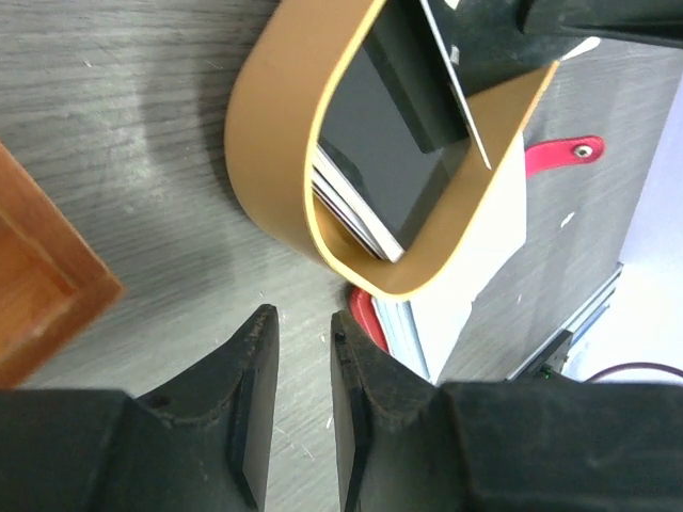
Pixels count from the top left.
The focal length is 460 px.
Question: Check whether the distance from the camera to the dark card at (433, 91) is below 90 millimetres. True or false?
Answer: false

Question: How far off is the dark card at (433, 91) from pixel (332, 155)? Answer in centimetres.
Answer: 5.2 centimetres

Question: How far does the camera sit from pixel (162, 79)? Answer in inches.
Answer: 4.7 inches

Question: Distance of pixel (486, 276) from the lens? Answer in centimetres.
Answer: 30.4 centimetres

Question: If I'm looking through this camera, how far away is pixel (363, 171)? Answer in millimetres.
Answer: 153 millimetres

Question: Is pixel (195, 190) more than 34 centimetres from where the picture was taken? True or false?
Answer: false

